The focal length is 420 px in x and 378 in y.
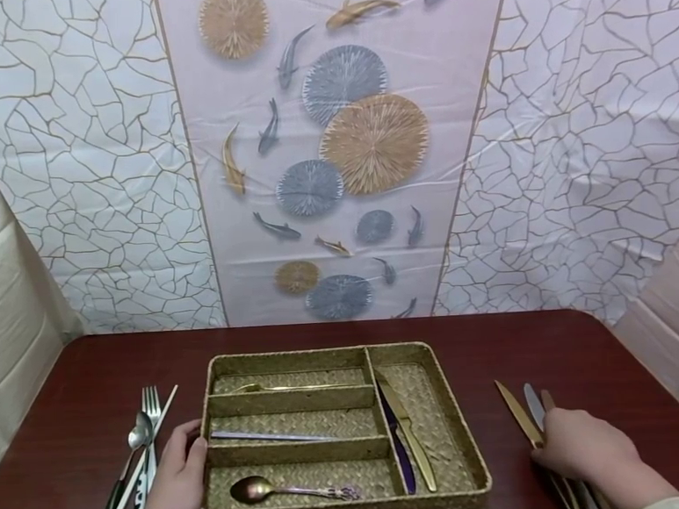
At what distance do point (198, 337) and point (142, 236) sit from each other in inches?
10.51

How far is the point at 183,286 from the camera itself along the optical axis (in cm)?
70.8

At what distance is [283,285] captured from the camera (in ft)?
2.47

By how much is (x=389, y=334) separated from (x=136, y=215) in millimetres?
492

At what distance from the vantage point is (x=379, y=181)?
64.3cm

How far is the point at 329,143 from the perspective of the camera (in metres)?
0.59

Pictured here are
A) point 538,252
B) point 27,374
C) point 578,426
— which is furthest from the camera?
point 538,252

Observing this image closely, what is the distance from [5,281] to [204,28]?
1.539 feet

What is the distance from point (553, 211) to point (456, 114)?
26.4 cm

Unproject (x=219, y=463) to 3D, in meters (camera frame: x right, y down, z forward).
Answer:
(-0.164, 0.316, 0.559)

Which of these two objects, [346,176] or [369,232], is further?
[369,232]

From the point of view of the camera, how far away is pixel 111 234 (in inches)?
24.25

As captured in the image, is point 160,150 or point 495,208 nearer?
point 160,150

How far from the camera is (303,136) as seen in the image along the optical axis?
1.903 ft

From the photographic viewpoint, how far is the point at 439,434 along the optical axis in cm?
62.7

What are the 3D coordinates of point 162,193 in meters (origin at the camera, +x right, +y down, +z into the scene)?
(-0.259, -0.100, 0.594)

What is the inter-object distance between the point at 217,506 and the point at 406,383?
0.34m

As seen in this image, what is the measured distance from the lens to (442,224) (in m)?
0.71

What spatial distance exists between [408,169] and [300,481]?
0.50m

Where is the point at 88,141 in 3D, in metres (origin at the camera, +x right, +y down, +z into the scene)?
(-0.334, -0.168, 0.528)

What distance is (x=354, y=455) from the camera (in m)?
0.58

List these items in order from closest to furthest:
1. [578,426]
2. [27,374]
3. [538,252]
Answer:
[578,426] < [27,374] < [538,252]
